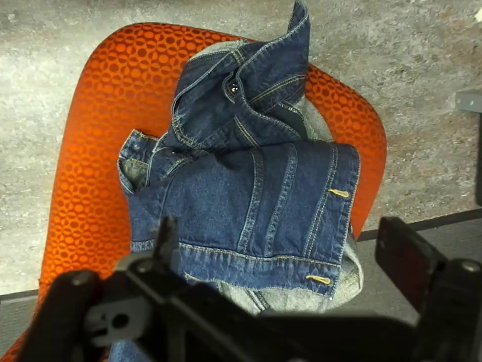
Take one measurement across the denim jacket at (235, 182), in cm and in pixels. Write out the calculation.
True size ≈ 28.4 cm
Edge pixels: (130, 220), (344, 144)
Size in the image = √((344 - 130)² + (220 - 144)²) = 227 px
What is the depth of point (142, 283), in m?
0.107
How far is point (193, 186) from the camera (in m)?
0.407
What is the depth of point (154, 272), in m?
0.112
